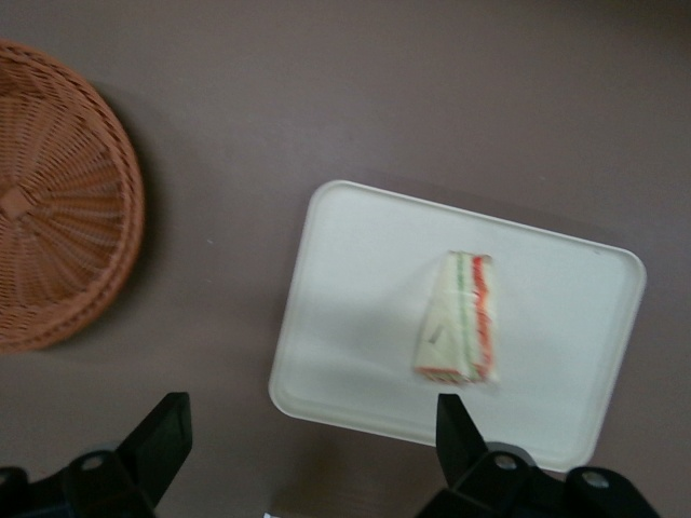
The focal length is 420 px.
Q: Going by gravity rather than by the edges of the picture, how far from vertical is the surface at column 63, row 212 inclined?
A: 88 degrees.
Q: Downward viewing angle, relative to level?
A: 85 degrees.
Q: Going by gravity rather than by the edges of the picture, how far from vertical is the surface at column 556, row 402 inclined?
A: 90 degrees.
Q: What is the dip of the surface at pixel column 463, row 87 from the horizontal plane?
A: 0 degrees.
